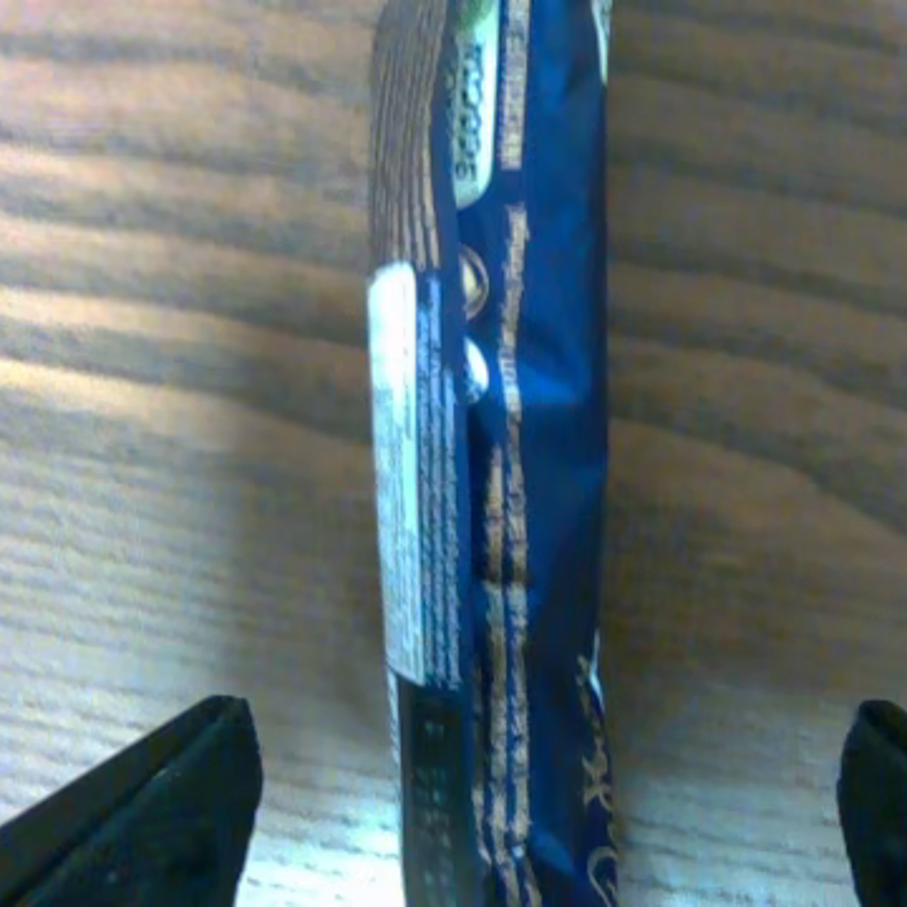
In this image, how far are the gripper's fingertips from the thin blue packet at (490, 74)?
1) 31 mm
2) 47 mm
3) 73 mm
3
